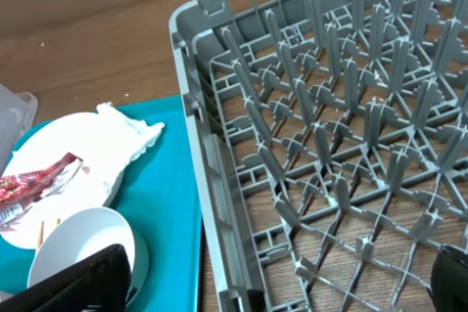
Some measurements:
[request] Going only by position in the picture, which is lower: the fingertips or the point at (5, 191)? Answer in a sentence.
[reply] In the picture, the fingertips appear lower than the point at (5, 191).
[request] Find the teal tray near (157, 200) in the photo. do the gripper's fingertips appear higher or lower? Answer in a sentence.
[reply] In the photo, the gripper's fingertips appear lower than the teal tray near (157, 200).
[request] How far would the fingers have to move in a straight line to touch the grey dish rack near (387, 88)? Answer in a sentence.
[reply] The gap from the gripper tips to the grey dish rack is around 12.4 in.
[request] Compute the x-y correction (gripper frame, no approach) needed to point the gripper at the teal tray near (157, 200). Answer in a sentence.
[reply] In the tool frame, pointing the fingers straight at the teal tray near (157, 200) calls for a shift of 5.9 in to the left and 5.9 in down.
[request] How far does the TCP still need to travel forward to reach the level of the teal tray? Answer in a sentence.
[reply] The forward offset of the teal tray from the gripper's fingertips along the approach axis is 9.8 in.
